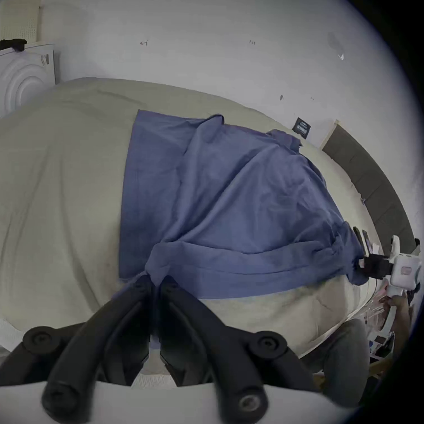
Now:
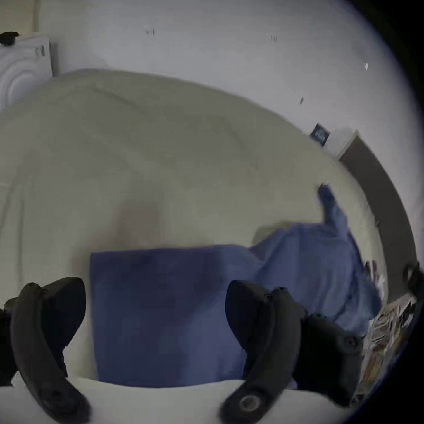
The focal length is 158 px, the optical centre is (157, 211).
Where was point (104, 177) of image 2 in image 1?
[121, 142]
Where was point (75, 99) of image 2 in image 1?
[88, 101]
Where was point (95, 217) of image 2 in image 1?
[118, 159]
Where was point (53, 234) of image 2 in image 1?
[88, 168]
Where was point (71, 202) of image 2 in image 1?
[100, 153]
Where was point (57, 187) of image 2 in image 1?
[89, 146]
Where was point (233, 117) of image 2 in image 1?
[211, 114]
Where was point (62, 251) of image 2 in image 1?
[95, 175]
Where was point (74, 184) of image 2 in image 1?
[101, 145]
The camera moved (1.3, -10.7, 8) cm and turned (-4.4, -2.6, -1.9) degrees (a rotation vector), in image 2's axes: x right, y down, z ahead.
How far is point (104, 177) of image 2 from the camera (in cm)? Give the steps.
In image 1: (121, 142)
Lens distortion: too large to triangulate
Depth by eye ≈ 17.8 cm
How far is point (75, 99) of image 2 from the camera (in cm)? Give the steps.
In image 1: (88, 101)
Lens distortion: too large to triangulate
Depth by eye ≈ 29.8 cm
